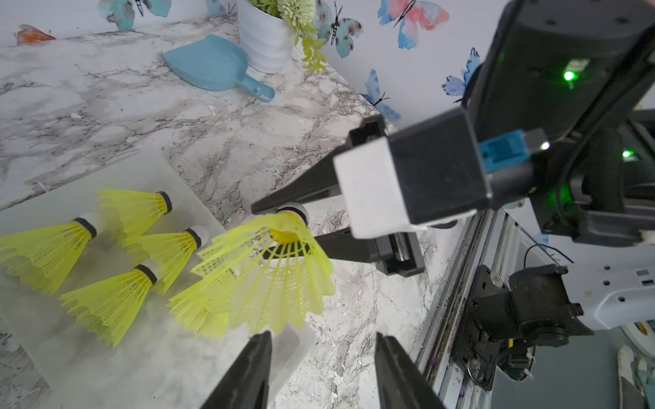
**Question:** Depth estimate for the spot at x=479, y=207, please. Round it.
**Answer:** That's 8 cm.

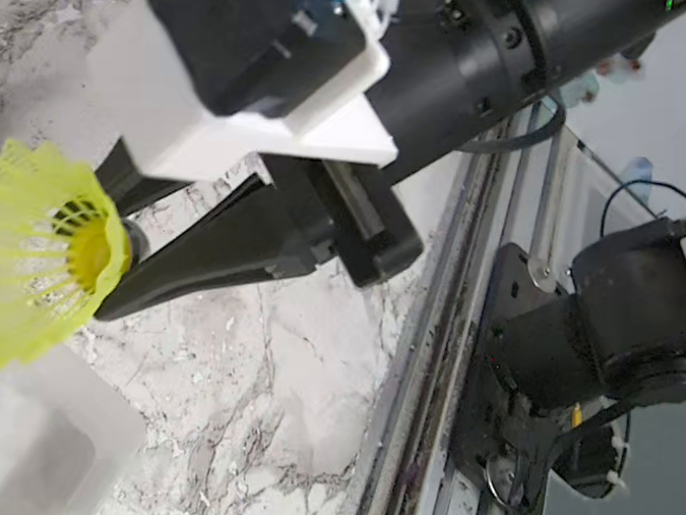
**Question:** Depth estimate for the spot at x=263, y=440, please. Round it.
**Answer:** That's 40 cm.

